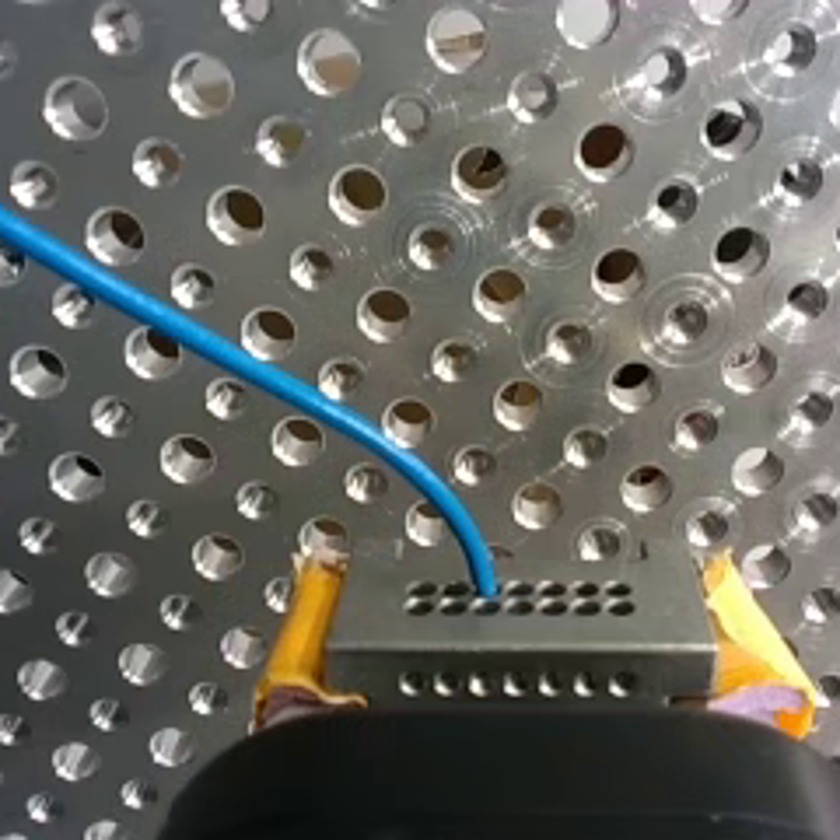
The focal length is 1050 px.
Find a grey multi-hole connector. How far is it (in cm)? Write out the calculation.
Pixel: (593, 635)
Endpoints: (333, 627), (707, 622)
Span in the image = √((707 - 333)² + (627 - 622)²) = 374 px
True span ≈ 4.0 cm
Distance = focal length × true span / span in the image = 1050 × 4.0 / 374 = 11.2 cm
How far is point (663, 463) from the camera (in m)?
0.19
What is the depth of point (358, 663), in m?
0.11
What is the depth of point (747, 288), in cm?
17.8
